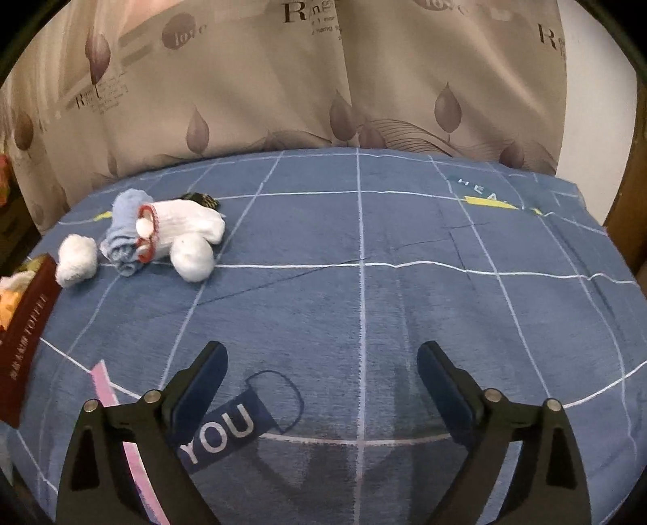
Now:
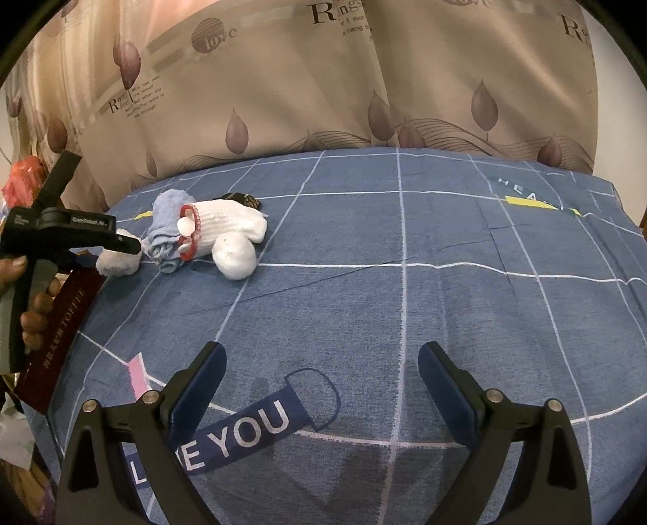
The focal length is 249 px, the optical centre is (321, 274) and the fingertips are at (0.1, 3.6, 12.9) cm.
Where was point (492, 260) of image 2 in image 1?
[451, 258]
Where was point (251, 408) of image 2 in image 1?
[215, 413]
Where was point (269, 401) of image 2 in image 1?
[232, 404]
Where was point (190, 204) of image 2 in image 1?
[149, 205]
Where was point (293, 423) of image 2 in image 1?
[258, 427]
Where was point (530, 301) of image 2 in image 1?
[490, 297]
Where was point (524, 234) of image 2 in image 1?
[484, 233]
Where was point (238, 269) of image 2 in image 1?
[196, 271]
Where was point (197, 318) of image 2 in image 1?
[156, 322]
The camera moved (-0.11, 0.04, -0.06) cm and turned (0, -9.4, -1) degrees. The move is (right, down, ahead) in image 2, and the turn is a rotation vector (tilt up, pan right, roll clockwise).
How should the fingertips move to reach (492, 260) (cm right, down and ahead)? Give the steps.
In image 1: (451, 258)
Lens distortion: too large to triangulate
Depth ≈ 17.1 cm
Right of the camera ≈ 14.1 cm
Down from the camera ≈ -1.2 cm
From the fingertips = (right, down, depth) - fingertips = (14.1, -1.2, 17.1) - (0.1, 3.6, 12.9) = (14.0, -4.8, 4.2) cm
If I closed now, would that point be between the fingertips? no
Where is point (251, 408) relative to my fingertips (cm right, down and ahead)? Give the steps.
In image 1: (215, 413)
Lens distortion: too large to triangulate
Depth ≈ 12.4 cm
Right of the camera ≈ -4.0 cm
Down from the camera ≈ 7.7 cm
From the fingertips = (right, down, depth) - fingertips = (-4.0, 7.7, 12.4) - (0.1, 3.6, 12.9) = (-4.1, 4.1, -0.5) cm
If I closed now, would that point be between the fingertips? no
